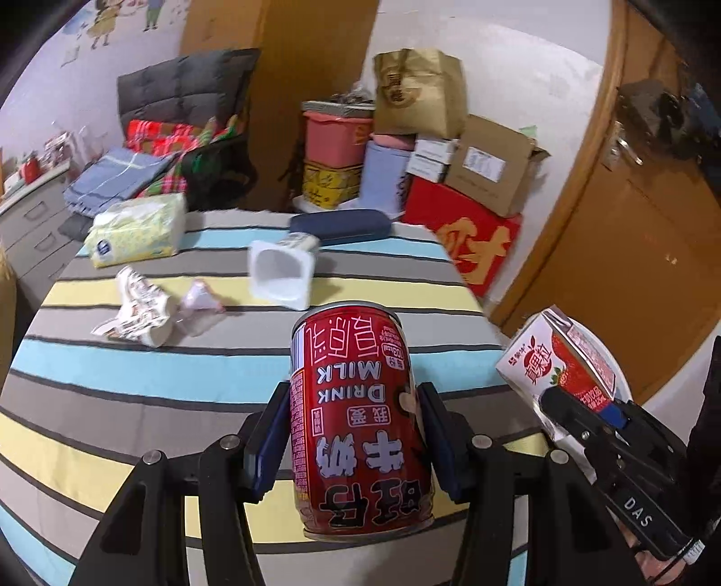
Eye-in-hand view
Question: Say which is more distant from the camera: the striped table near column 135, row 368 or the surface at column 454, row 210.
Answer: the surface at column 454, row 210

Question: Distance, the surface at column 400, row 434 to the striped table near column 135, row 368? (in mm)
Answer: approximately 222 mm

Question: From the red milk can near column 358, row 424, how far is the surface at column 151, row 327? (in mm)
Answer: approximately 192 mm

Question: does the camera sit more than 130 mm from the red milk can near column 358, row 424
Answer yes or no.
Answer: no

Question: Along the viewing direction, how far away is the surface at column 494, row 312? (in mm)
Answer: approximately 1057 mm

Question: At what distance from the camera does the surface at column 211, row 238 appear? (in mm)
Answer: approximately 316 mm

